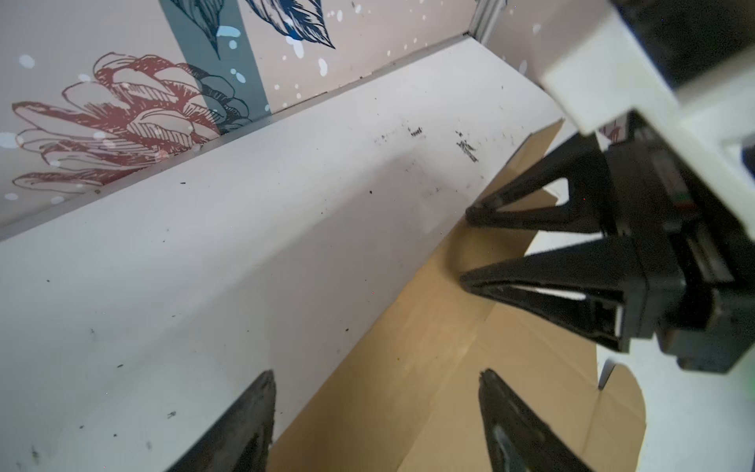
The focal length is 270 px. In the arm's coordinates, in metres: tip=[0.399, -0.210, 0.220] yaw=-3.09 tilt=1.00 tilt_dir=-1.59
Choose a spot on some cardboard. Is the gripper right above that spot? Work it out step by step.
Cardboard: at (391, 415)
Going straight down, the gripper lands at: (363, 388)
Gap right in the picture: about 0.013 m
Gap up in the picture: about -0.011 m
Picture right, in the arm's axes = (cos(yaw), sin(yaw)) = (cos(-3.09), sin(-3.09)) = (-0.999, -0.052)
Picture up, in the arm's axes = (-sin(yaw), cos(yaw)) = (0.052, -0.999)
Move = gap right * picture right + gap up * picture up = 0.013 * (-0.999, -0.052) + (-0.011) * (0.052, -0.999) = (-0.014, 0.010) m
New position = tip + move = (0.399, -0.210) + (-0.014, 0.010) = (0.385, -0.200) m
Distance to move = sqrt((-0.014)^2 + 0.010^2) = 0.017 m
Lined up (within 0.02 m)? 0.017 < 0.02, so yes
